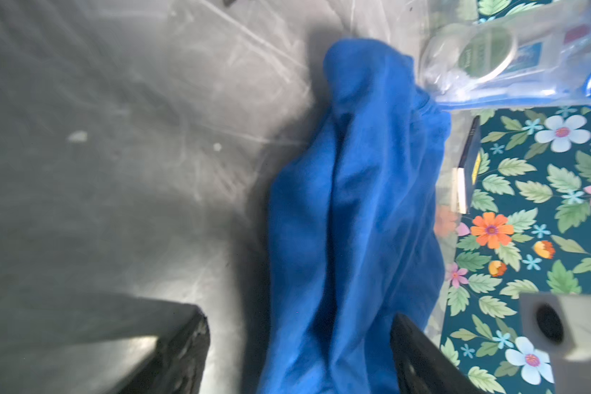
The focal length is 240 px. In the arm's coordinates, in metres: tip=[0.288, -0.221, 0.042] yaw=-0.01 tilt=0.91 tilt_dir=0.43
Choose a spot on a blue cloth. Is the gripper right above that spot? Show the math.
Blue cloth: pixel (357, 267)
Where the gripper would land: (283, 321)
Offset right in the picture ≈ 0.033 m
Offset up in the picture ≈ 0.015 m
Picture right, in the arm's axes = (cos(yaw), sin(yaw)) = (cos(-0.01), sin(-0.01)) = (1.000, -0.010)
Picture up, in the arm's axes = (-sin(yaw), cos(yaw)) = (0.010, 1.000)
Move = offset right × picture right + offset up × picture up = 0.033 × (1.000, -0.010) + 0.015 × (0.010, 1.000) = (0.033, 0.015) m
New position = tip + move = (0.288, -0.221) + (0.033, 0.015) = (0.321, -0.206) m
Length of the move = √(0.033² + 0.015²) = 0.036 m
Lined up (within 0.02 m)? 0.036 ≥ 0.02, so no
